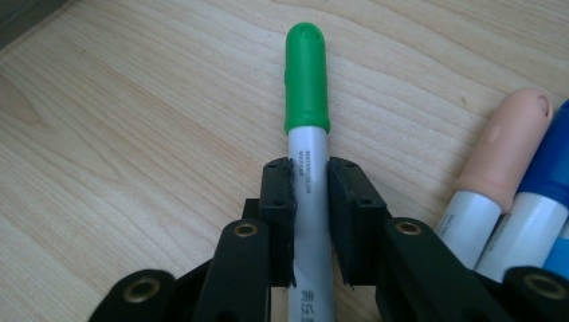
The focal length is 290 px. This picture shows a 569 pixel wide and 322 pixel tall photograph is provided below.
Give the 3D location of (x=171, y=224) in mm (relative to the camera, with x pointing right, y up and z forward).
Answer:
(-45, -25, 115)

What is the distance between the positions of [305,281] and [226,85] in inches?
3.48

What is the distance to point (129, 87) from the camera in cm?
13.3

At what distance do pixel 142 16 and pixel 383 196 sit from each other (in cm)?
14.0

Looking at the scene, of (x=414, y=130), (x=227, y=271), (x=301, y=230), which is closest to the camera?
(x=227, y=271)

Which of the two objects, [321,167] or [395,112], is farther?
[395,112]

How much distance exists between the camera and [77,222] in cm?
11.8

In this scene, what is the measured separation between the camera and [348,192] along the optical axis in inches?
2.90

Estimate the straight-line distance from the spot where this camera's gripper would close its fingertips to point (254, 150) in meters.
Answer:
0.025

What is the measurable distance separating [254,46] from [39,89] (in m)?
0.104

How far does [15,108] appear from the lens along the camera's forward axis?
0.443 ft

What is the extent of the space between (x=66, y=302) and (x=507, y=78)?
0.643ft

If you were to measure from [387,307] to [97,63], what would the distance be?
0.511 feet

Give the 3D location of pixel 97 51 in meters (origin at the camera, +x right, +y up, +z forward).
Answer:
(-0.090, 0.053, 0.140)

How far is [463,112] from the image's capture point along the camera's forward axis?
117mm

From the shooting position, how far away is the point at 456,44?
0.125 m

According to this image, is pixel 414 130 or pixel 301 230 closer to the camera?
pixel 301 230

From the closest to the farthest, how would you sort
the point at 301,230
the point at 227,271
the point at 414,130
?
the point at 227,271
the point at 301,230
the point at 414,130

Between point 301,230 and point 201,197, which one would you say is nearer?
point 301,230

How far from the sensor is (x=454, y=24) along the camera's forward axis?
0.127 metres

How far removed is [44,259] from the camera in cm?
11.5

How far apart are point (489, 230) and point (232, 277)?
0.279 ft

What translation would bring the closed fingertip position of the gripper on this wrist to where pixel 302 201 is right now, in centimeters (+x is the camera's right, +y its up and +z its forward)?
(-0.3, -0.6, -2.6)

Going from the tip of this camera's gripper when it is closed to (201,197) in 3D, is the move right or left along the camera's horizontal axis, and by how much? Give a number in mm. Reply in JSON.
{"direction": "left", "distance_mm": 42}

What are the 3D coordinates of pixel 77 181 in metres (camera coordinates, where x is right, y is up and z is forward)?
(-0.088, -0.009, 0.123)

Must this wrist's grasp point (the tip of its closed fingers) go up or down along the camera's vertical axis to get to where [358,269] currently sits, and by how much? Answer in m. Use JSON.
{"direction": "down", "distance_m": 0.021}

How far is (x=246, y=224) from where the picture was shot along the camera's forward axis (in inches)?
2.72
